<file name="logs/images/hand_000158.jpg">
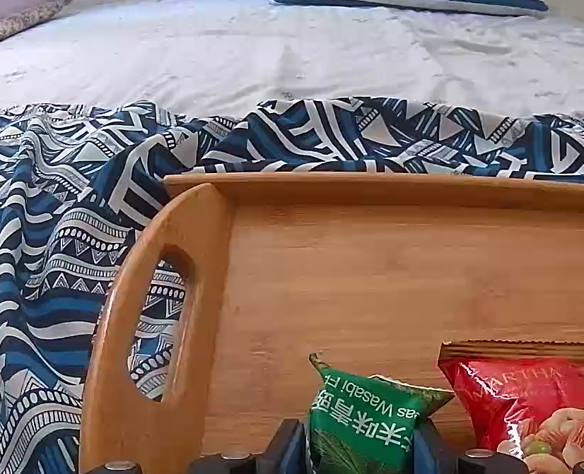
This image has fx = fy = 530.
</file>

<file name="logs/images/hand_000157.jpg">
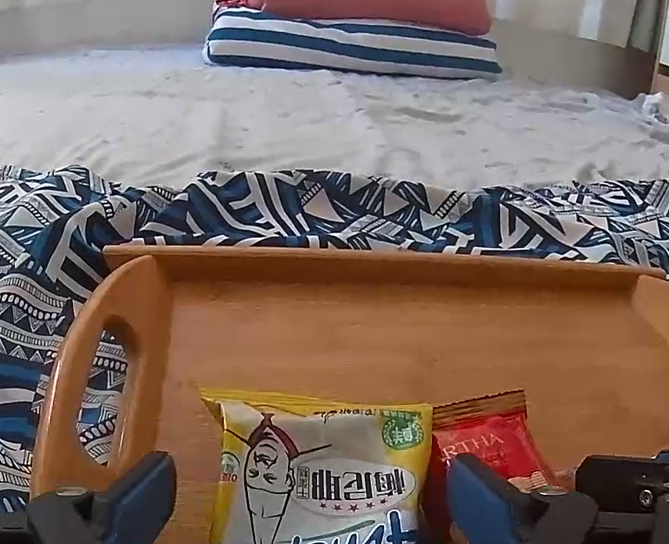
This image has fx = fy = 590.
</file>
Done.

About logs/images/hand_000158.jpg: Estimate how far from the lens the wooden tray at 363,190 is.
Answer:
The depth is 30.0 cm.
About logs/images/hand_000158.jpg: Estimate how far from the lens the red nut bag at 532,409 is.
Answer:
13.6 cm.
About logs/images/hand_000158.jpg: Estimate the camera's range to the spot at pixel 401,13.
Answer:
The spot at pixel 401,13 sits about 97.4 cm away.
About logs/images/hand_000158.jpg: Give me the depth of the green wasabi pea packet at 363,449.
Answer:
13.0 cm or so.
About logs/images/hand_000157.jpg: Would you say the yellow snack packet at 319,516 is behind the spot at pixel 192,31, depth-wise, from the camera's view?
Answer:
no
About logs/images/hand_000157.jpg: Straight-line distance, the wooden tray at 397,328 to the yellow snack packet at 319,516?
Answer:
approx 16.2 cm
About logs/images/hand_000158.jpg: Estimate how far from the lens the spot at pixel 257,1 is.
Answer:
Roughly 111.2 cm from the viewpoint.
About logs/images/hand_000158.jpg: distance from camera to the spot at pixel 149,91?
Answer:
The spot at pixel 149,91 sits about 53.9 cm away.
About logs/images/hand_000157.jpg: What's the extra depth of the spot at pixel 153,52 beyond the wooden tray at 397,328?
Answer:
Depth difference is 94.2 cm.
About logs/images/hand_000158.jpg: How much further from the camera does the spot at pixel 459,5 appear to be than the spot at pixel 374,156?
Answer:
It's 66.0 cm farther away.
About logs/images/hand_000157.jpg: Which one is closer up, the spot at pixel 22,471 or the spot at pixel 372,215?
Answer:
The spot at pixel 22,471, it seems.
